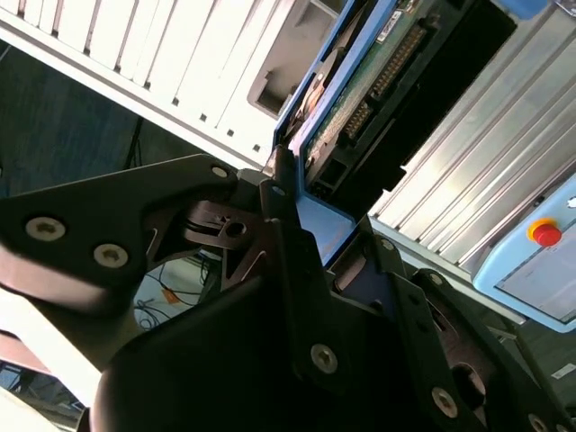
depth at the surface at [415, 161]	47.3 cm.
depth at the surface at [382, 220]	52.3 cm.
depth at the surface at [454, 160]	46.8 cm.
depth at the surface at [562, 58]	39.6 cm.
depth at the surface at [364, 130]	12.4 cm.
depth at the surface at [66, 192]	7.9 cm.
